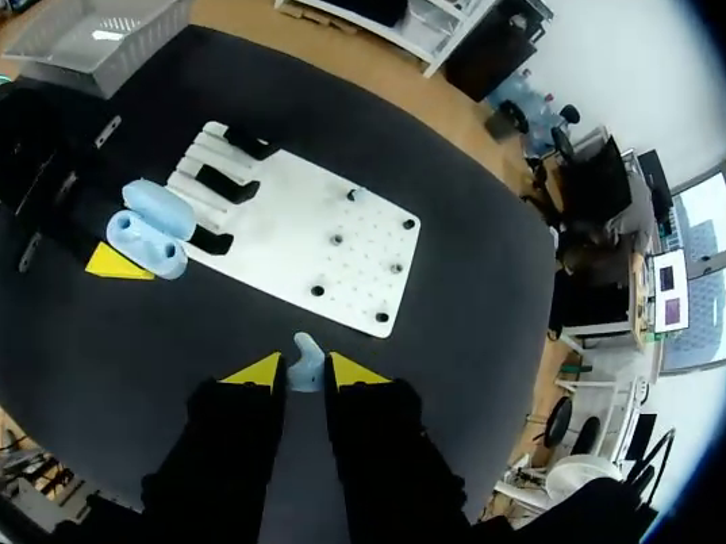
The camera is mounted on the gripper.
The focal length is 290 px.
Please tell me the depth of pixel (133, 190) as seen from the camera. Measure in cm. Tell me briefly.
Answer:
Measured from the camera, pixel (133, 190) is 11.0 cm away.
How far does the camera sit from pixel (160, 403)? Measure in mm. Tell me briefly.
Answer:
Measured from the camera, pixel (160, 403) is 215 mm away.
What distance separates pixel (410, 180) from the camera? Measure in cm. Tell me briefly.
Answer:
In this image, the depth of pixel (410, 180) is roughly 38.1 cm.
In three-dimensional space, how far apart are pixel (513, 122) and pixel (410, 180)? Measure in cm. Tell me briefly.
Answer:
Taking depth into account, pixel (513, 122) and pixel (410, 180) are 169.9 cm apart.
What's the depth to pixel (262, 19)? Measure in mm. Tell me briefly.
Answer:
Pixel (262, 19) has a depth from the camera of 1162 mm.
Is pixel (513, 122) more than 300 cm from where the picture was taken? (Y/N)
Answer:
N
